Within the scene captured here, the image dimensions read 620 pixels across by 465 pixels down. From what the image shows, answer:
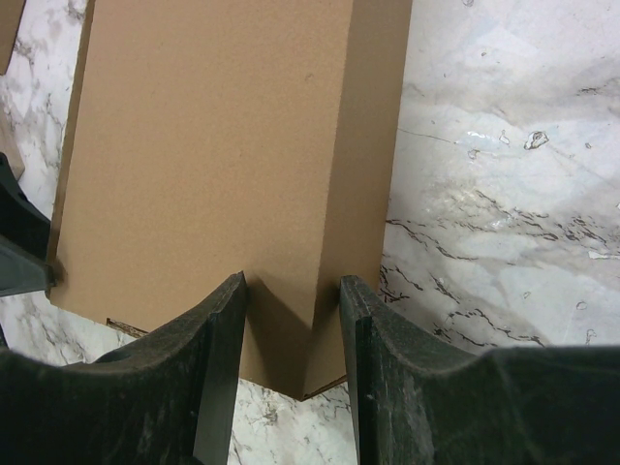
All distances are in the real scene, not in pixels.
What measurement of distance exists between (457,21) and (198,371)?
188 mm

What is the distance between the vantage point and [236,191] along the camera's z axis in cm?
15.7

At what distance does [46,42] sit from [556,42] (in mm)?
474

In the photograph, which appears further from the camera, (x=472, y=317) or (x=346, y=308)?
(x=472, y=317)

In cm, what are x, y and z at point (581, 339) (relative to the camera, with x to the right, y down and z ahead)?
(10.2, 4.0, 14.3)

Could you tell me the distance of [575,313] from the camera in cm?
14.5

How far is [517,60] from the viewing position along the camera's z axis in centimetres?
16.3

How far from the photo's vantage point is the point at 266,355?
14.1cm

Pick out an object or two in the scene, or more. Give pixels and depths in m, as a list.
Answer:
- box [213, 145]: 0.166 m

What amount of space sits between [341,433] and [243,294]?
105mm

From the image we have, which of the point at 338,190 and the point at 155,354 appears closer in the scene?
the point at 155,354

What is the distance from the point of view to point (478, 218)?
0.544 feet

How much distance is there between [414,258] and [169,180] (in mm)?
121

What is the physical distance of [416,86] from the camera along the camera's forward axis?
0.610 feet

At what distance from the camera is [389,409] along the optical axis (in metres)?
0.059

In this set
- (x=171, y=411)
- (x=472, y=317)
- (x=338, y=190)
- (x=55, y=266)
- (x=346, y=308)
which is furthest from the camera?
(x=55, y=266)

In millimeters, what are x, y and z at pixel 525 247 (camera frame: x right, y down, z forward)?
(88, 5, 155)

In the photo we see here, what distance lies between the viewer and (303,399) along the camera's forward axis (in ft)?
0.442
